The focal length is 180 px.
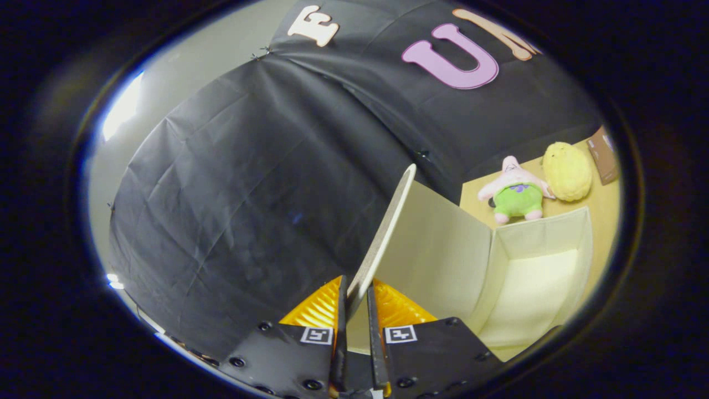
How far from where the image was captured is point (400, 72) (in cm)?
51.3

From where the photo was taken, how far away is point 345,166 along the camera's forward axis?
2.184 feet

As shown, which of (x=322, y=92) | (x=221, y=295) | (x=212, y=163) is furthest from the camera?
(x=322, y=92)

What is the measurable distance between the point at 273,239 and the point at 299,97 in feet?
2.26

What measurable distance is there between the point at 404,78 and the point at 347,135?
0.37 meters

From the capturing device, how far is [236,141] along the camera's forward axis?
0.56 meters

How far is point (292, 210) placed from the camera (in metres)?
0.60

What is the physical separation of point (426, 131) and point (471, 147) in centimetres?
20.0

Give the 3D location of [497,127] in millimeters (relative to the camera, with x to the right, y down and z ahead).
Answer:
(516, -337, 466)

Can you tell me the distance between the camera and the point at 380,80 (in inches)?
22.81

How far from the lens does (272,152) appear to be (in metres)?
0.60

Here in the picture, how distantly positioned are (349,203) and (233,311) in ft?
2.27

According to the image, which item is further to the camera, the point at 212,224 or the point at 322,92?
the point at 322,92

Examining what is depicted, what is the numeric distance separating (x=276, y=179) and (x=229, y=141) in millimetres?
305

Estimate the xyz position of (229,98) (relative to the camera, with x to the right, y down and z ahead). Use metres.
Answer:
(-0.629, -0.600, 0.551)

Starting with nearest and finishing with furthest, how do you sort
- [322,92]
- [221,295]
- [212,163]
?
[221,295]
[212,163]
[322,92]

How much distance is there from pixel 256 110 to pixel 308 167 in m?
0.41

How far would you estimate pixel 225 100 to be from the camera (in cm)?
54.5

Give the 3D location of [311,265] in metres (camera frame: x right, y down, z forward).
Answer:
(-0.166, 0.236, 0.593)

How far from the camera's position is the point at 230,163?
0.55 metres

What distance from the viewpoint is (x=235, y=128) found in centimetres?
56.2

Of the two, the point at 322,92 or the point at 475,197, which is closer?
the point at 475,197
